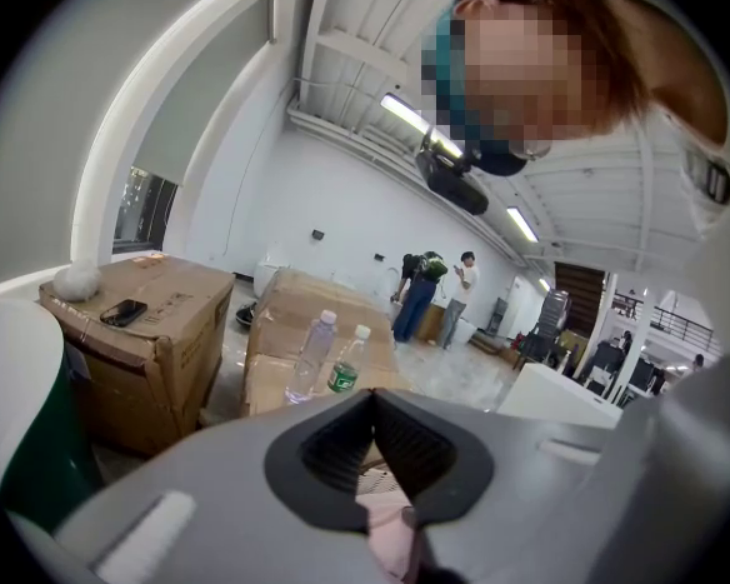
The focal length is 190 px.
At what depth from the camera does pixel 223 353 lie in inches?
39.66

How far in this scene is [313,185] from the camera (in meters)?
2.562

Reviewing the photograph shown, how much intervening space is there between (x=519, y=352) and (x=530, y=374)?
322.7 centimetres

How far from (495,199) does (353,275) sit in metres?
2.679

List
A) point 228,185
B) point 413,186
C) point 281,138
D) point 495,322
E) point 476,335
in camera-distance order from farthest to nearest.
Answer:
1. point 495,322
2. point 476,335
3. point 413,186
4. point 281,138
5. point 228,185

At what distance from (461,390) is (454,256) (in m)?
2.796

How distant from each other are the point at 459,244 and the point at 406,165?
199.8 centimetres

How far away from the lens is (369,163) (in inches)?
104.52

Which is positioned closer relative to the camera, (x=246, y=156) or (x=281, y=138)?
(x=246, y=156)

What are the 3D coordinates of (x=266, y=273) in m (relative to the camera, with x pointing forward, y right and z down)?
(2.071, -1.156, -0.226)

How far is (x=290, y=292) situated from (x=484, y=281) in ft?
15.654

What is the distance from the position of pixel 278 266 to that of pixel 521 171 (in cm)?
350.4

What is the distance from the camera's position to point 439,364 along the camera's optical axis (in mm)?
2191

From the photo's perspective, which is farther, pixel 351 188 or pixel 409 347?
pixel 351 188

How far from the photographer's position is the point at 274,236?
2565mm

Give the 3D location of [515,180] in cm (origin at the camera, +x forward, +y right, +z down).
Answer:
(183.2, 193.2, -146.0)

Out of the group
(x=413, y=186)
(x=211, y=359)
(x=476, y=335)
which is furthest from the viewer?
(x=476, y=335)

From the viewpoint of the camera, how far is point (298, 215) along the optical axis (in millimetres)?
2603

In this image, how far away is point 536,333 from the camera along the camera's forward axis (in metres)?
3.083

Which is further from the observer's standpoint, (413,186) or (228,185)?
(413,186)

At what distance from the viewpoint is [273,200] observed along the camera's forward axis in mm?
2428

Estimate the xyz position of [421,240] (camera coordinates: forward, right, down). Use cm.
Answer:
(334.6, 105.1, -95.7)

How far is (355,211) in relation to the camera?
2.860m
